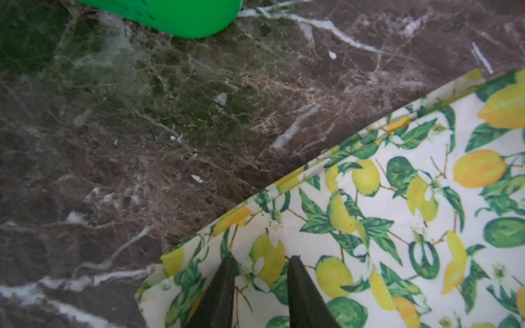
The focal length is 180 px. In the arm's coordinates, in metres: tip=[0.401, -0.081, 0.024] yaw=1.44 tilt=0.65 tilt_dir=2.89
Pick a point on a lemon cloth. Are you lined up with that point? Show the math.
Lemon cloth: at (398, 215)
Where the gripper would land if it went straight down: (257, 262)
Error right in the image: about 0.088 m
Error up in the image: about 0.023 m
Image right, in the arm's axes = (cos(yaw), sin(yaw)) = (cos(1.44), sin(1.44)) = (0.130, 0.991)
Image up, in the arm's axes = (-sin(yaw), cos(yaw)) = (-0.991, 0.130)
Move = error right * image right + error up * image up = 0.088 * (0.130, 0.991) + 0.023 * (-0.991, 0.130) = (-0.011, 0.090) m
New position = tip + move = (0.401, -0.081) + (-0.011, 0.090) = (0.390, 0.009) m
Length of the move = sqrt((-0.011)^2 + 0.090^2) = 0.091 m
Lined up (within 0.02 m)? 0.091 >= 0.02, so no
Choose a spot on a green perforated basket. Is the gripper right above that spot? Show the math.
Green perforated basket: at (188, 18)
Where the gripper would land if it went straight down: (257, 262)
Error right in the image: about -0.038 m
Error up in the image: about 0.120 m
Image right, in the arm's axes = (cos(yaw), sin(yaw)) = (cos(1.44), sin(1.44)) = (0.130, 0.991)
Image up, in the arm's axes = (-sin(yaw), cos(yaw)) = (-0.991, 0.130)
Move = error right * image right + error up * image up = -0.038 * (0.130, 0.991) + 0.120 * (-0.991, 0.130) = (-0.124, -0.022) m
New position = tip + move = (0.401, -0.081) + (-0.124, -0.022) = (0.277, -0.103) m
Length of the move = sqrt((-0.124)^2 + (-0.022)^2) = 0.126 m
Lined up (within 0.02 m)? 0.126 >= 0.02, so no
